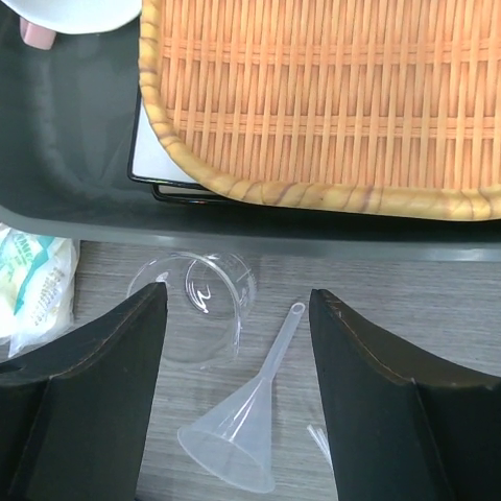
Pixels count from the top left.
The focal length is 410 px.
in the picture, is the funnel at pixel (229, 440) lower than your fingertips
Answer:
yes
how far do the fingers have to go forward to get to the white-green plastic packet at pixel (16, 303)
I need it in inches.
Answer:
~2.4 inches
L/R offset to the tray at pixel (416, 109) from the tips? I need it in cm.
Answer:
7.3 centimeters to the right
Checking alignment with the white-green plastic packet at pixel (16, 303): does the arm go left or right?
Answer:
left
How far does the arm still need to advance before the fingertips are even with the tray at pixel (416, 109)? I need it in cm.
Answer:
~6.9 centimeters
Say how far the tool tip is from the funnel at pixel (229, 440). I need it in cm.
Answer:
~15.8 centimeters
